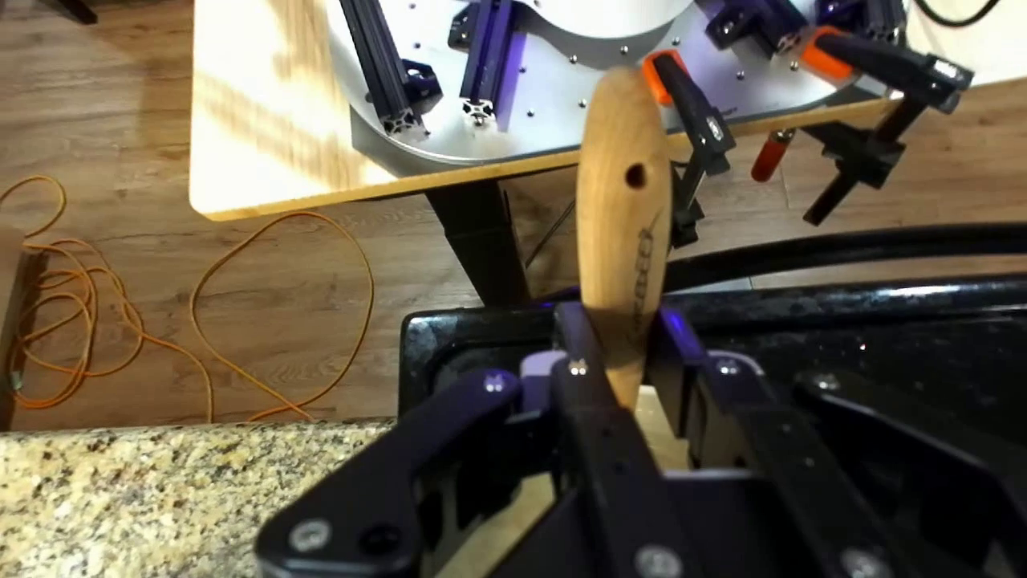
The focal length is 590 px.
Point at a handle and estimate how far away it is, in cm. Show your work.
Pixel: (625, 201)
Opposite edges: (577, 238), (669, 240)
Size in the image = √((669 - 577)² + (240 - 238)²) = 92 px
Real size ≈ 2.4 cm
Distance from the camera = focal length × real size / size in the image = 590 × 2.4 / 92 = 15.4 cm
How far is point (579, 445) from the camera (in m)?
0.095
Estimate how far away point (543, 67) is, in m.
0.457
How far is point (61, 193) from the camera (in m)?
1.562
